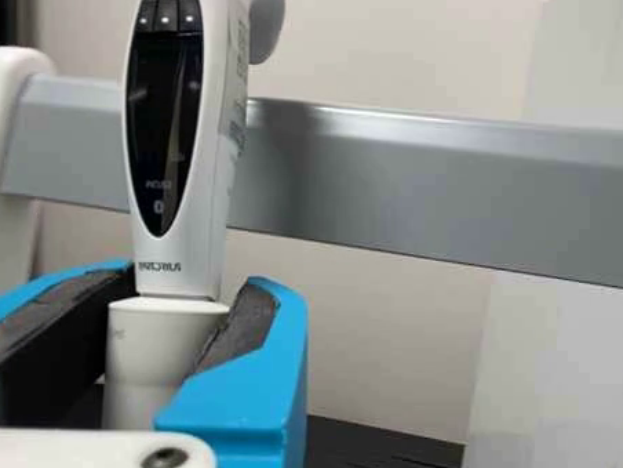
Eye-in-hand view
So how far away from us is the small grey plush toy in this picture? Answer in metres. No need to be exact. no small grey plush toy visible
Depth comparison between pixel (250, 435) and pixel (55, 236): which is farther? pixel (55, 236)
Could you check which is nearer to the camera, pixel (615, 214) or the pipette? the pipette
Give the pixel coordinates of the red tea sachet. can't see any red tea sachet
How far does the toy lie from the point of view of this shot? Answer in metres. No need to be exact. no toy in this image
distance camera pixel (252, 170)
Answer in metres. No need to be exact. 0.22 metres
